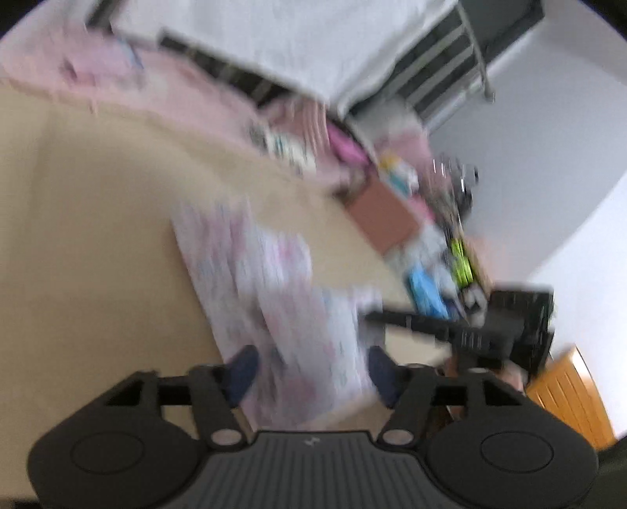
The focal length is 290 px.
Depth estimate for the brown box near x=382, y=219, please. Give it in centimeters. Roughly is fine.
68 cm
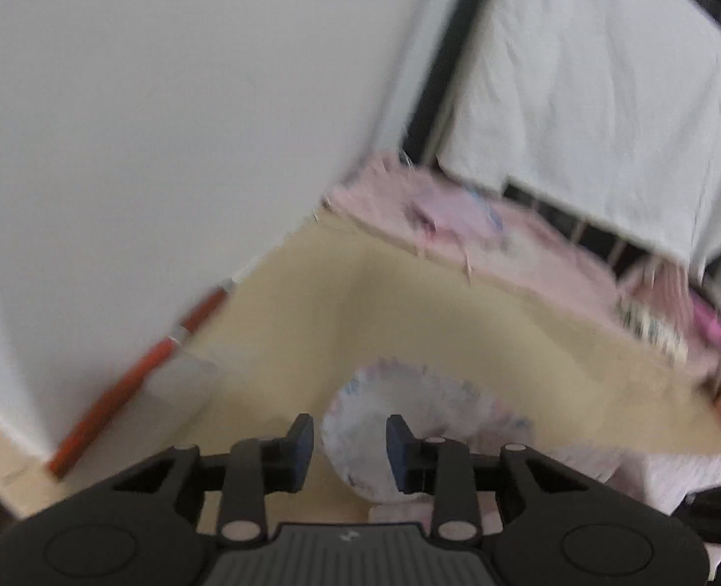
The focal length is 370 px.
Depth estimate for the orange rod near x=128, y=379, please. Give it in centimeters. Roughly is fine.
16 cm
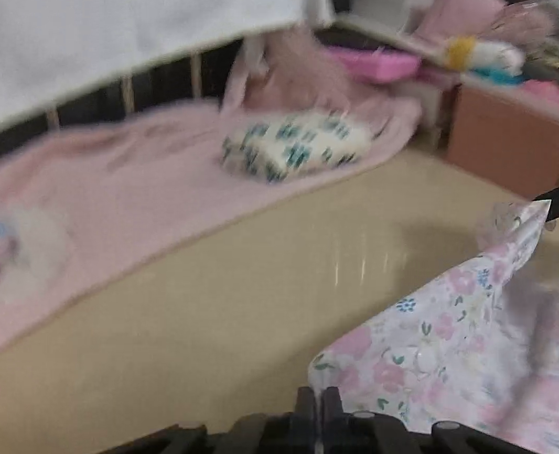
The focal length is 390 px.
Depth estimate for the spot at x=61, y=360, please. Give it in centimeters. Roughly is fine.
24 cm
